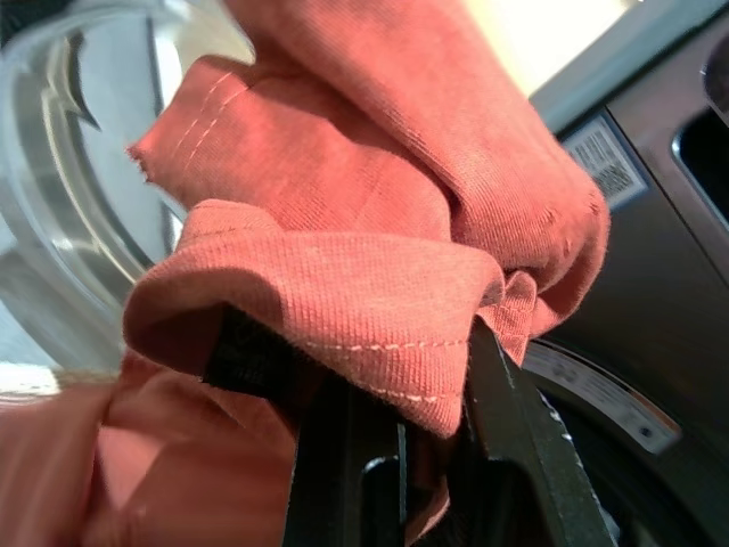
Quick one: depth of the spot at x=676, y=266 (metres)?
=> 0.246 metres
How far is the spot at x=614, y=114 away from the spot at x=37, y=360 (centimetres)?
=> 70.7 centimetres
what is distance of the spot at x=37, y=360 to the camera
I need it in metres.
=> 0.592 metres
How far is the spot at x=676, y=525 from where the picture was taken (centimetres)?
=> 24.4 centimetres
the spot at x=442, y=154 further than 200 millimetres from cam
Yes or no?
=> no
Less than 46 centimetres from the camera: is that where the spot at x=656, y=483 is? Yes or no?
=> yes
